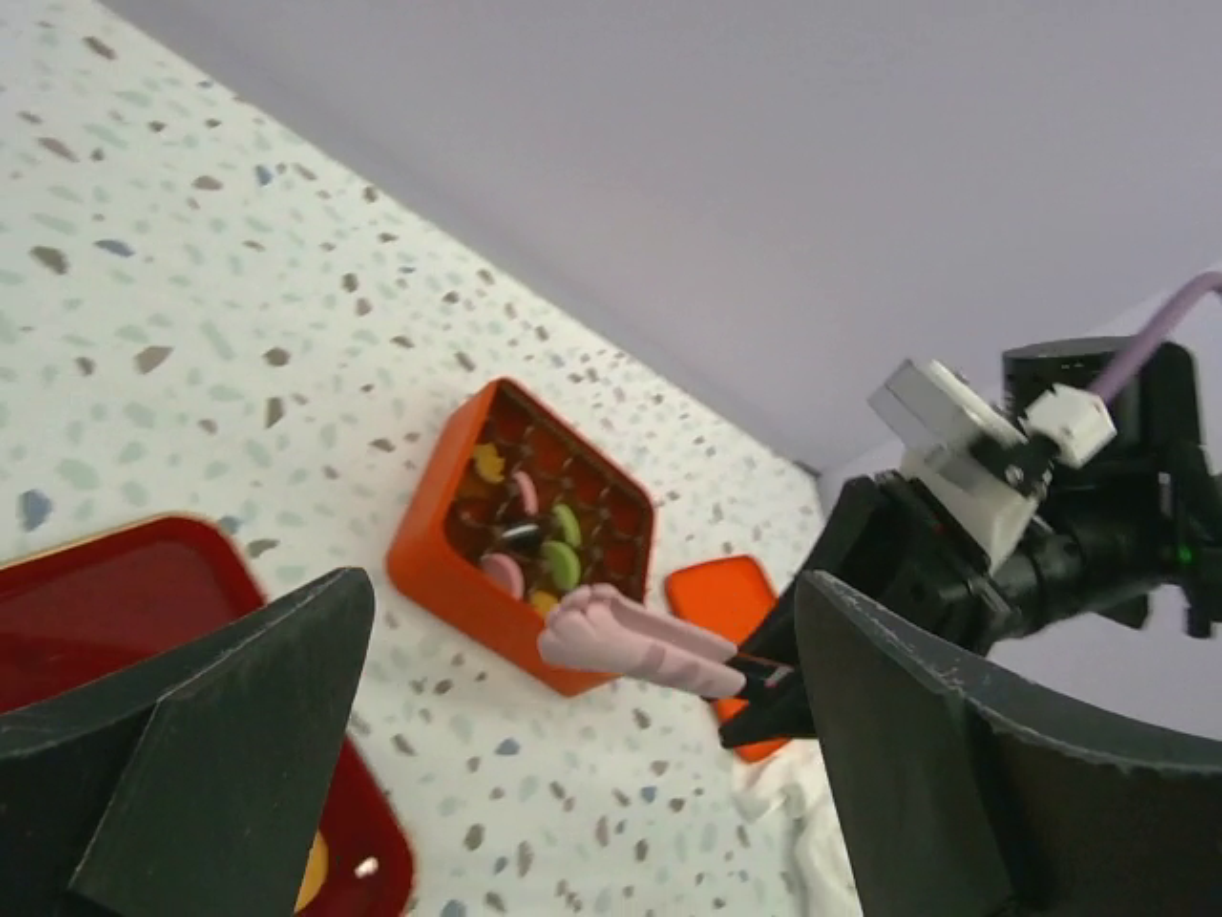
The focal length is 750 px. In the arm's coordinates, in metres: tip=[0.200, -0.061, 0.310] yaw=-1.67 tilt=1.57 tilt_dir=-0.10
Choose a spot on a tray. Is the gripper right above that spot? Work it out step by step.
Tray: pixel (86, 602)
Going straight down, the gripper lands at: (91, 868)
Error right in the picture ≈ -0.049 m
Error up in the picture ≈ 0.105 m
Picture right, in the arm's axes = (cos(yaw), sin(yaw)) = (cos(-1.67), sin(-1.67)) = (-0.099, -0.995)
Picture up, in the arm's axes = (-sin(yaw), cos(yaw)) = (0.995, -0.099)
Move = error right × picture right + error up × picture up = -0.049 × (-0.099, -0.995) + 0.105 × (0.995, -0.099) = (0.109, 0.038) m
Goal = tip + move = (0.200, -0.061) + (0.109, 0.038) = (0.309, -0.023) m
Length of the move = √(0.109² + 0.038²) = 0.115 m
Lined up (within 0.02 m)? 0.115 ≥ 0.02, so no
